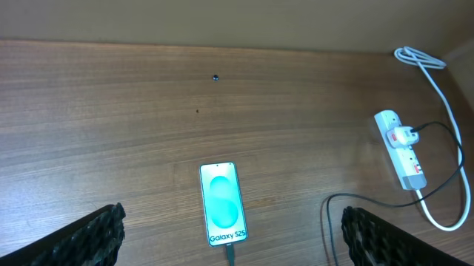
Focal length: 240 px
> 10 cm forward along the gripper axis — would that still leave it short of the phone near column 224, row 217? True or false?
True
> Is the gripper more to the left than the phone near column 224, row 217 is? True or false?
False
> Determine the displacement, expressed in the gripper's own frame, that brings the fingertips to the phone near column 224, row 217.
Left: 2.3 cm, down: 25.3 cm, forward: 25.0 cm
